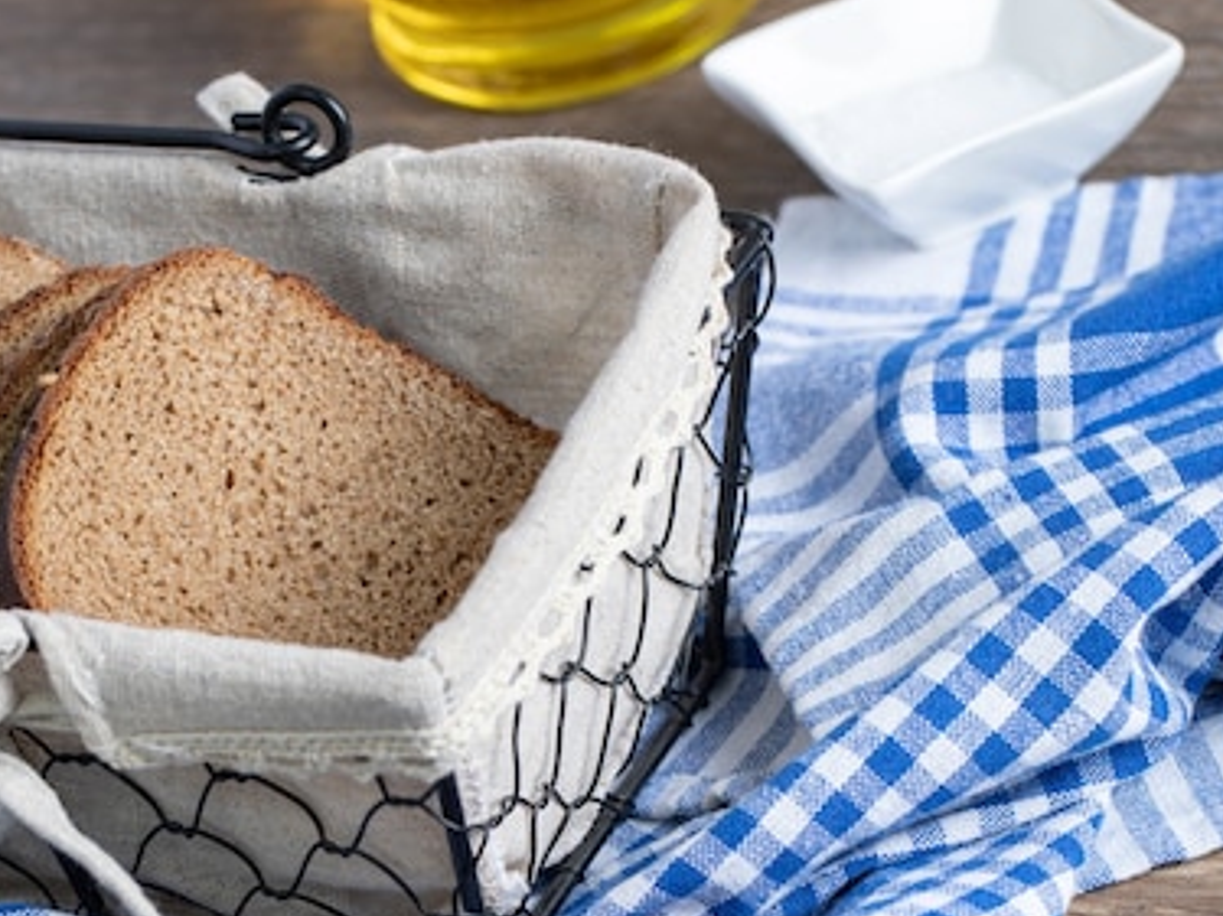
- Guess how far the white ceramic bowl at (953,83) is from the lens. (in centimeters)
- About 114.7 cm.
